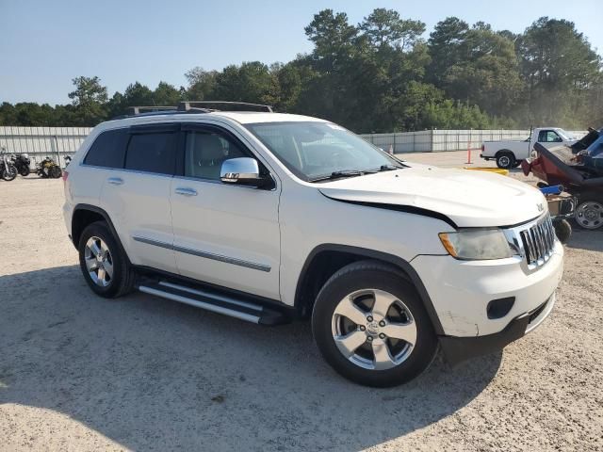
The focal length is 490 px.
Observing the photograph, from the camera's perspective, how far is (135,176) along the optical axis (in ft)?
15.4

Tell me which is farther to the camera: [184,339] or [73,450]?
[184,339]

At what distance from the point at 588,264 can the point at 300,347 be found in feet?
13.8

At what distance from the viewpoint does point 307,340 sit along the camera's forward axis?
412cm

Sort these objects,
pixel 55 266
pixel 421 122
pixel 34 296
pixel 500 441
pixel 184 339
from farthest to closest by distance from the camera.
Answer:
pixel 421 122 > pixel 55 266 > pixel 34 296 > pixel 184 339 > pixel 500 441

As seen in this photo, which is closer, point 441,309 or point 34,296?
point 441,309

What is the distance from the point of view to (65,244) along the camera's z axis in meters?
7.90

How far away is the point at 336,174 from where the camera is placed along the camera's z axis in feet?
12.4

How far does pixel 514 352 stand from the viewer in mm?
3746

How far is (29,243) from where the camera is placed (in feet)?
26.0

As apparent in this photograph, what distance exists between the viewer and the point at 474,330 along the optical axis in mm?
2926

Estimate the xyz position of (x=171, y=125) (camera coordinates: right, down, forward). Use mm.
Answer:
(-1192, -923, 4527)

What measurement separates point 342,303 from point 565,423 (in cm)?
147

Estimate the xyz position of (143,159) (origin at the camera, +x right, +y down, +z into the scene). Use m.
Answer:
(-1.51, -0.64, 4.72)

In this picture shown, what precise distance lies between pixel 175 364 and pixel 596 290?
429cm

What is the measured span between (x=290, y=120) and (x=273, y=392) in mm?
2395

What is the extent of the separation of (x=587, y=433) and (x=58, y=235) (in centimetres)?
826

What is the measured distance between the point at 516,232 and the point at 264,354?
207 centimetres

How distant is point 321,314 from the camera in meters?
3.32

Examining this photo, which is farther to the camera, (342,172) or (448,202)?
(342,172)

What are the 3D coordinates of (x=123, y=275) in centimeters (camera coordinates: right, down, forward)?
(-181, 50, 501)

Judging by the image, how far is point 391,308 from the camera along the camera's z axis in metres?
3.17

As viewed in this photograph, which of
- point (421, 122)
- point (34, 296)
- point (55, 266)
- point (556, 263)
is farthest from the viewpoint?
point (421, 122)
